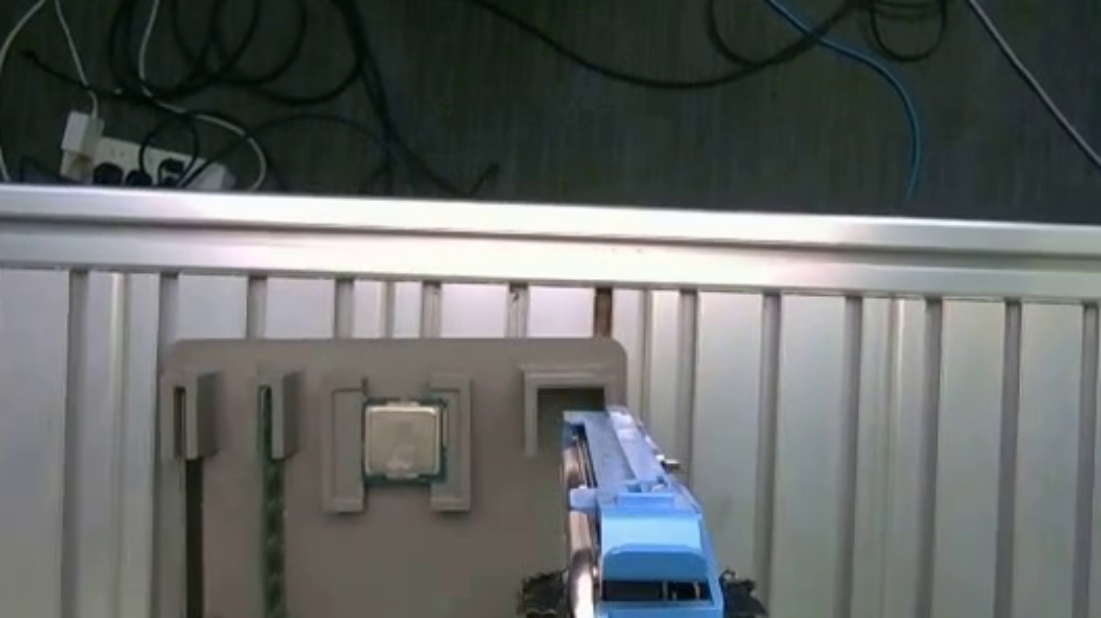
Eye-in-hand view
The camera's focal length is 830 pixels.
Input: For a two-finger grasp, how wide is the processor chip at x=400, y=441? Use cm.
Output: My estimate is 3.5 centimetres.
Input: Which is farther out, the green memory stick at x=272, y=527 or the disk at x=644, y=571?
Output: That would be the green memory stick.
